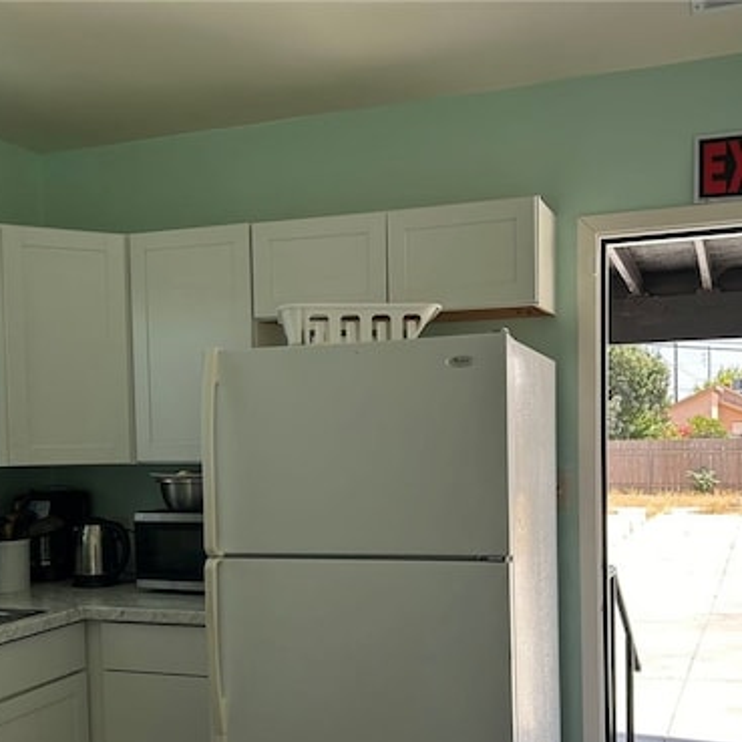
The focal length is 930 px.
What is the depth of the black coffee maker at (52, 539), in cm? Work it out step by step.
Edge pixels: (56, 488), (56, 580)
Real size: about 32.9 cm
Apparent size = 580 - 488 = 92 px
Distance from the camera = focal length * real size / apparent size = 930 * 32.9 / 92 = 332.6 cm
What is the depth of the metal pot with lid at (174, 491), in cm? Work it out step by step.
Edge pixels: (152, 476), (202, 476)
Real size: about 16.5 cm
Apparent size = 202 - 152 = 50 px
Distance from the camera = focal length * real size / apparent size = 930 * 16.5 / 50 = 306.9 cm
